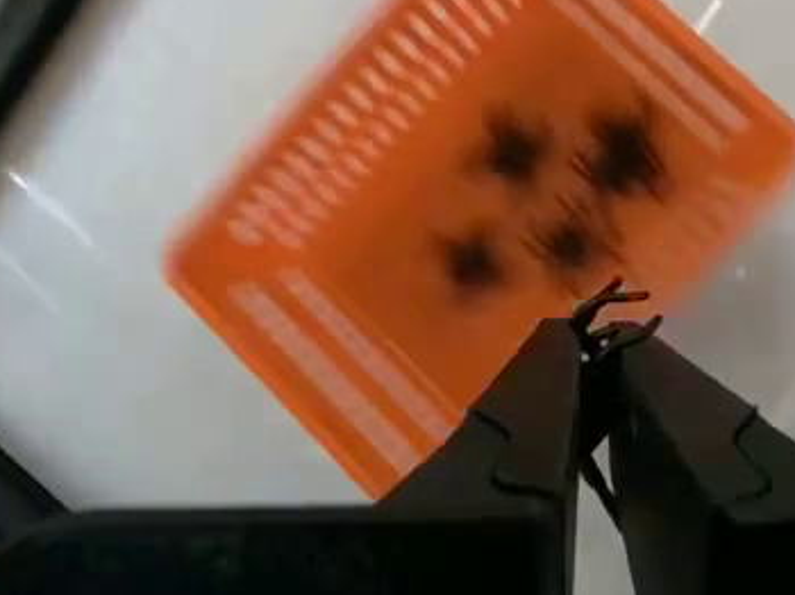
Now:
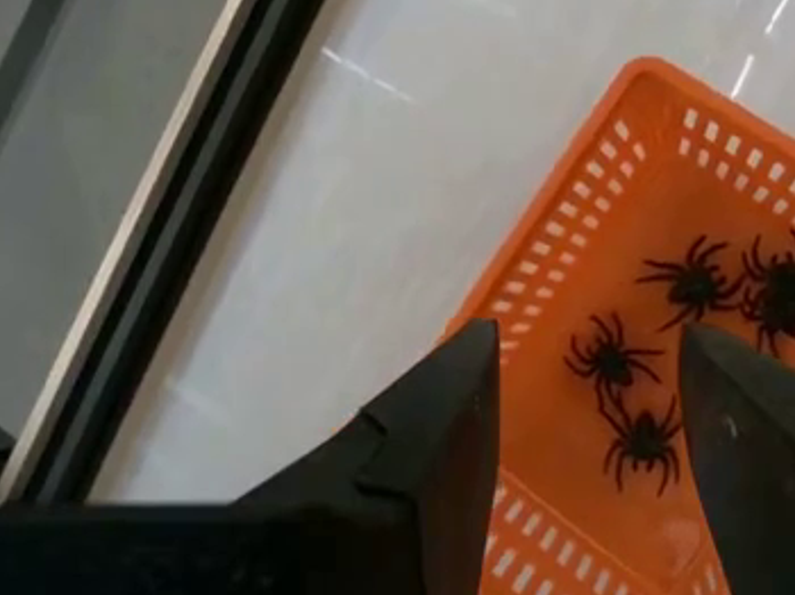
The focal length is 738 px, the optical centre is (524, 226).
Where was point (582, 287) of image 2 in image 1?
[442, 125]
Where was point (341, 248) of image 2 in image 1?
[215, 59]
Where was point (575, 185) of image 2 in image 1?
[437, 9]
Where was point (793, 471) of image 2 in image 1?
on the gripper
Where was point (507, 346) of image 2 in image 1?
[360, 169]
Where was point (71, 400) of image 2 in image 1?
out of view
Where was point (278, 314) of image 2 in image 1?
[144, 117]
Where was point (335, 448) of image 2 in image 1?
on the gripper
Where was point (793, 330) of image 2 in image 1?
[625, 191]
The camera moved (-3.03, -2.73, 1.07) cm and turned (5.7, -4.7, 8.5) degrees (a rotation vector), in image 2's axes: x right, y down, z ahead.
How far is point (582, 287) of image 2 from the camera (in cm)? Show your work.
Same point in image 1: (442, 125)
Lens distortion: small
With the camera's turn undone = (442, 125) rotated by (-5.7, 4.7, -8.5) degrees = (495, 208)
Parallax in x = 495 − 582 = -87 px
Pixels from centre = 495 − 524 = -29 px
Depth = (focal length × move right − pixels from centre × move ahead) ÷ parallax = (738 × (-3.03) − (-29) × 1.07) ÷ (-87) = (-2236.14 − (-31.03)) ÷ (-87) = -2205.11 ÷ (-87) = 25.3 cm
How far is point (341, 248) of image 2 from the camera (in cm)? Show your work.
Same point in image 1: (215, 59)
Lens distortion: small
With the camera's turn undone = (215, 59) rotated by (-5.7, 4.7, -8.5) degrees = (273, 179)
Parallax in y = 179 − 248 = -69 px
Pixels from centre = 179 − 226 = -47 px
Depth = (focal length × move down − pixels from centre × move ahead) ÷ parallax = (738 × (-2.73) − (-47) × 1.07) ÷ (-69) = (-2014.74 − (-50.29)) ÷ (-69) = -1964.45 ÷ (-69) = 28.5 cm
